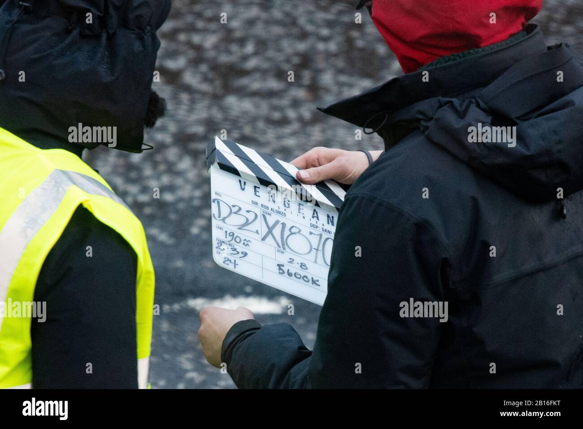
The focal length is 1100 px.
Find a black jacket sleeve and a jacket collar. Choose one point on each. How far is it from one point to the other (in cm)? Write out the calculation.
Black jacket sleeve: at (357, 311), depth ≈ 182.5 cm
Jacket collar: at (437, 83), depth ≈ 187.6 cm
Gap across the image ≈ 40.7 cm
Depth gap = 187.6 − 182.5 = 5.1 cm
Distance = √(gap across the image² + depth gap²) = √(40.7² + 5.1²) = 41.0 cm
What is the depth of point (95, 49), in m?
2.008
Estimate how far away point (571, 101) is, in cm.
183.8
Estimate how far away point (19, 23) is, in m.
1.971
